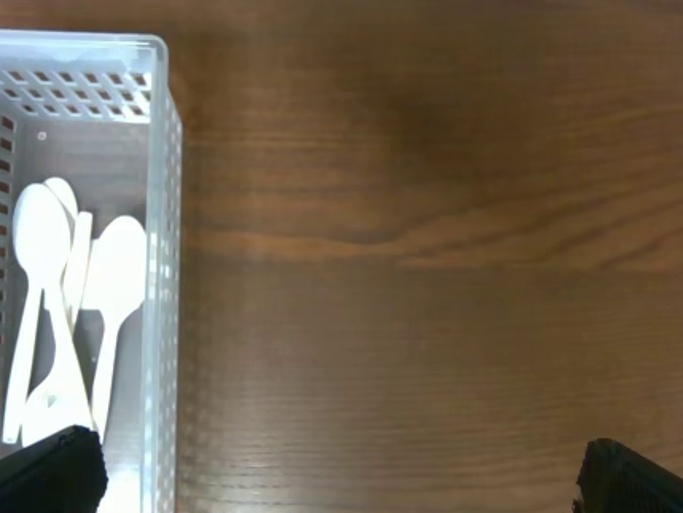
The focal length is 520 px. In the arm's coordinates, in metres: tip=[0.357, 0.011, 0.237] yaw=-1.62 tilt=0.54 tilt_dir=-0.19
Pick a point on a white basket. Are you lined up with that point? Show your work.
White basket: at (35, 105)
Where the gripper would land: (308, 376)
Gap right in the image ≈ -0.172 m
Gap up in the image ≈ 0.168 m
Image right, in the arm's axes = (cos(yaw), sin(yaw)) = (cos(-1.62), sin(-1.62)) = (-0.049, -0.999)
Image up, in the arm's axes = (-sin(yaw), cos(yaw)) = (0.999, -0.049)
Move = gap right * image right + gap up * image up = -0.172 * (-0.049, -0.999) + 0.168 * (0.999, -0.049) = (0.176, 0.164) m
Target = tip + move = (0.357, 0.011) + (0.176, 0.164) = (0.533, 0.175) m
Distance to move = sqrt(0.176^2 + 0.164^2) = 0.241 m
Lined up (within 0.02 m)? 0.241 >= 0.02, so no
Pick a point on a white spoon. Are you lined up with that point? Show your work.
White spoon: at (117, 270)
Where the gripper would land: (308, 376)
Gap right in the image ≈ -0.123 m
Gap up in the image ≈ 0.068 m
Image right, in the arm's axes = (cos(yaw), sin(yaw)) = (cos(-1.62), sin(-1.62)) = (-0.049, -0.999)
Image up, in the arm's axes = (-sin(yaw), cos(yaw)) = (0.999, -0.049)
Move = gap right * image right + gap up * image up = -0.123 * (-0.049, -0.999) + 0.068 * (0.999, -0.049) = (0.074, 0.120) m
Target = tip + move = (0.357, 0.011) + (0.074, 0.120) = (0.431, 0.131) m
Distance to move = sqrt(0.074^2 + 0.120^2) = 0.141 m
Lined up (within 0.02 m)? 0.141 >= 0.02, so no
